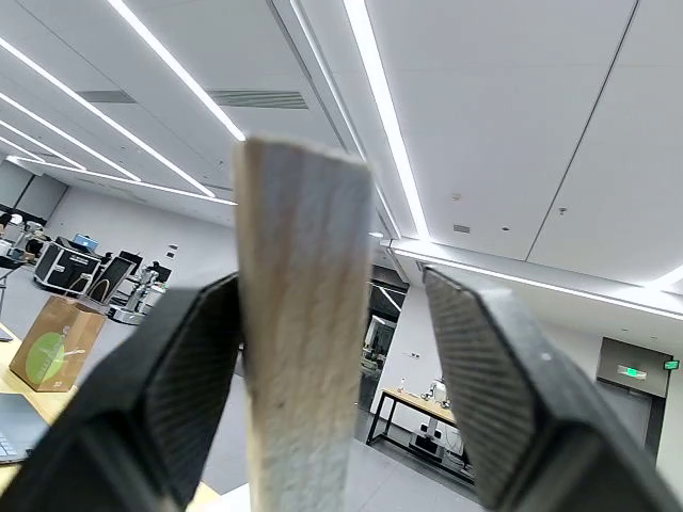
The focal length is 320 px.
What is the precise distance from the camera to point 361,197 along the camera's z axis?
7.5 centimetres

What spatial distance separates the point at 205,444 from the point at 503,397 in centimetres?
6.4

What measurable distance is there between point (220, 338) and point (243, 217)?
2.9cm

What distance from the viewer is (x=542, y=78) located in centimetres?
183.8

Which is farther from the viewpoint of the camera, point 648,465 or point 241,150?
point 241,150

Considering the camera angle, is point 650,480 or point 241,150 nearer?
point 650,480

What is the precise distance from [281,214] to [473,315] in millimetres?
47

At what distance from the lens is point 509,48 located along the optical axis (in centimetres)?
174.6

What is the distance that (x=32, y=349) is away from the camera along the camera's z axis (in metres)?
1.060

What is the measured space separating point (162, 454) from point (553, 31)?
222.4 cm

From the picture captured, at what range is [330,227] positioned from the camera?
0.242ft

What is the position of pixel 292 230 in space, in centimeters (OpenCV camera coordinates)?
(-1.0, -0.7, 7.2)

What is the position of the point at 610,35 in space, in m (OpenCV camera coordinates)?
(1.294, -1.088, 1.512)

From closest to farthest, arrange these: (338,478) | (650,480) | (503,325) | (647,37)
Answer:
1. (650,480)
2. (503,325)
3. (338,478)
4. (647,37)

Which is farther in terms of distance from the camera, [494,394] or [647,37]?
[647,37]

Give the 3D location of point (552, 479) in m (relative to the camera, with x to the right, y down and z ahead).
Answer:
(0.033, 0.034, 0.051)

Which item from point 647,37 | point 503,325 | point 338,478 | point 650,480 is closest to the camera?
point 650,480

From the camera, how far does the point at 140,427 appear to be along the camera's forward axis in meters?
0.053

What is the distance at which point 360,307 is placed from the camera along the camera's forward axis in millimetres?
79

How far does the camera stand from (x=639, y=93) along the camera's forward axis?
171.3 centimetres

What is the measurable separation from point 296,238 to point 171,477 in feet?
0.173

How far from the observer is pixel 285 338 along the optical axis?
2.97 inches

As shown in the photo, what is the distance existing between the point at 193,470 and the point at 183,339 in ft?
0.099
